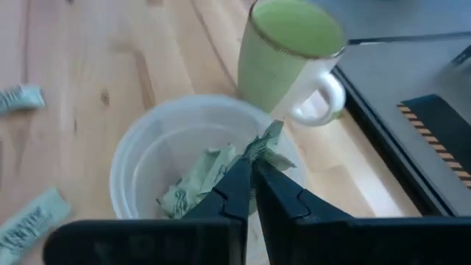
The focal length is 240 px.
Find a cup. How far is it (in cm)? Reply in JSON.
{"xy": [293, 40], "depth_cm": 23.8}
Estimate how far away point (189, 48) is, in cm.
31.3
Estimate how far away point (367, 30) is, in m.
2.248
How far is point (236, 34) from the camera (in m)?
0.351
